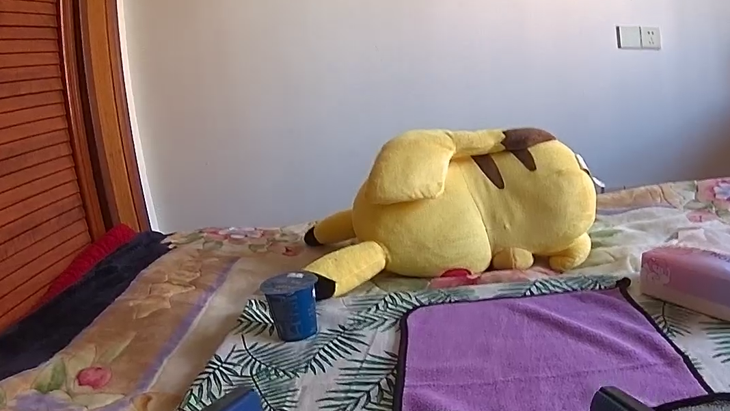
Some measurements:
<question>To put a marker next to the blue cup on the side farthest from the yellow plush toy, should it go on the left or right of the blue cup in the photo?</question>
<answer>left</answer>
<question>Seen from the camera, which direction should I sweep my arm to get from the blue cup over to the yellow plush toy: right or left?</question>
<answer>right</answer>
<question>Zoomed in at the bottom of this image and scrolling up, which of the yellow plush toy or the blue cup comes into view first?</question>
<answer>the blue cup</answer>
